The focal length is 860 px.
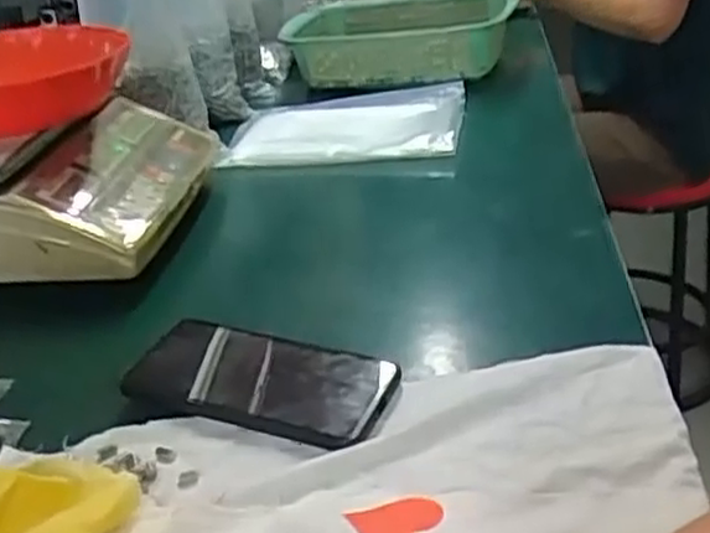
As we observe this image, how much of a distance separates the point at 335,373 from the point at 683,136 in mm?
1011

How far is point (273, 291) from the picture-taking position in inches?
28.35

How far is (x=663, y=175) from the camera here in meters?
1.374

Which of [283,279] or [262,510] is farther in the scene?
[283,279]

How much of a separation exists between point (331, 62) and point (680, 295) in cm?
101.2

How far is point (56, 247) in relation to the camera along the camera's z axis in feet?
2.128

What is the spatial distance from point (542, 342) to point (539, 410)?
0.211 feet

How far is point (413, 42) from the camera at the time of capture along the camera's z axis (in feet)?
3.510

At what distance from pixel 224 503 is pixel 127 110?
504mm

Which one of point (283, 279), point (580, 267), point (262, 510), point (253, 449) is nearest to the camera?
point (262, 510)

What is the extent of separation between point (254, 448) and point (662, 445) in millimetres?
223

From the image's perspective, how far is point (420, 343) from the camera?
0.572 meters

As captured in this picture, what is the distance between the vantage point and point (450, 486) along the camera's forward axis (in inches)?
17.61

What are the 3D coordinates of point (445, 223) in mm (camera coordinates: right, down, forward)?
(76, -36, 720)

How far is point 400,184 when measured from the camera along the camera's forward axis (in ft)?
2.764

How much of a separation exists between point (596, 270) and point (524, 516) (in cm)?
26.7

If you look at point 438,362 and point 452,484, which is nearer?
point 452,484

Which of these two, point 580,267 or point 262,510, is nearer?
point 262,510

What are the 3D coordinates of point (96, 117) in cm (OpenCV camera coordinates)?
(-23.5, -13.6, 78.2)

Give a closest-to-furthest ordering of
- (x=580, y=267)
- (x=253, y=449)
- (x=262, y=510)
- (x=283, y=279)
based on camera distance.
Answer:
(x=262, y=510) < (x=253, y=449) < (x=580, y=267) < (x=283, y=279)

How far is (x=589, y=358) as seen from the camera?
535 millimetres

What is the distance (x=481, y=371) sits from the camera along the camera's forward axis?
535 mm

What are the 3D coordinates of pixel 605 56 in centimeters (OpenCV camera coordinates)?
(38.7, -32.5, 133.0)
